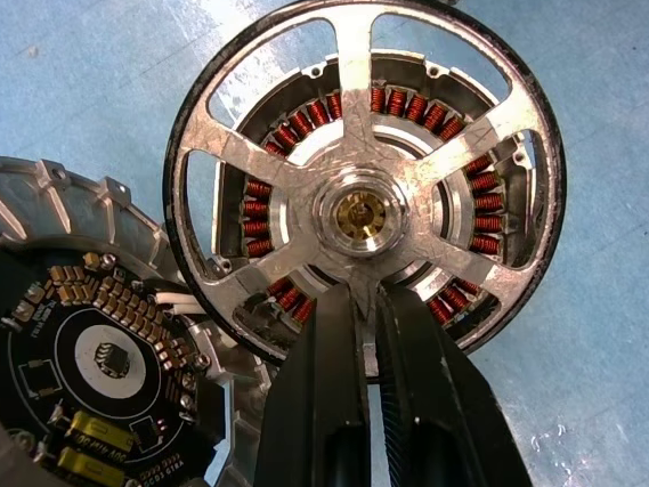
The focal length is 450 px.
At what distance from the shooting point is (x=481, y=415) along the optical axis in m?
0.063

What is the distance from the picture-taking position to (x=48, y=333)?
0.081 meters

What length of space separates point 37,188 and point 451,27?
8.8 centimetres

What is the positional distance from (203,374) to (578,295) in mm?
124

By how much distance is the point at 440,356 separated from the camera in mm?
72

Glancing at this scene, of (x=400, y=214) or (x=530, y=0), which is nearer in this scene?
(x=400, y=214)

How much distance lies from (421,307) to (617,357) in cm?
10.8

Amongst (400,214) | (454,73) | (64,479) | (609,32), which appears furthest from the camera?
(609,32)

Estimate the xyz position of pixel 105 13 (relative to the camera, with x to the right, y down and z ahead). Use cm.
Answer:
(-7.9, -8.4, 16.0)

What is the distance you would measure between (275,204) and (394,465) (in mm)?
67

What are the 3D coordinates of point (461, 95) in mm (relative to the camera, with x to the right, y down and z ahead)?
(36, -39, 117)

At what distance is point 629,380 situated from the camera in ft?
0.499

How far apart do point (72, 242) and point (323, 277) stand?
5.6 centimetres

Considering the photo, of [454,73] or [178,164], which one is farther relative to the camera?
[454,73]

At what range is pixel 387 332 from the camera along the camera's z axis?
8.1 centimetres

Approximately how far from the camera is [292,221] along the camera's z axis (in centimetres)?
9.1

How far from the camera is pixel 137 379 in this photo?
9.2cm

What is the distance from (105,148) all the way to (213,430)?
0.371ft

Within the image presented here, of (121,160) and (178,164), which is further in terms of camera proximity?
(121,160)

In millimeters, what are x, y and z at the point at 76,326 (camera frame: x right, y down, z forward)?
(-48, 16, 87)

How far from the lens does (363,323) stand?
0.327ft

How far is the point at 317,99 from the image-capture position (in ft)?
0.389

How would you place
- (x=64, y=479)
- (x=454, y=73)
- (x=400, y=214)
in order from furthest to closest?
1. (x=454, y=73)
2. (x=400, y=214)
3. (x=64, y=479)
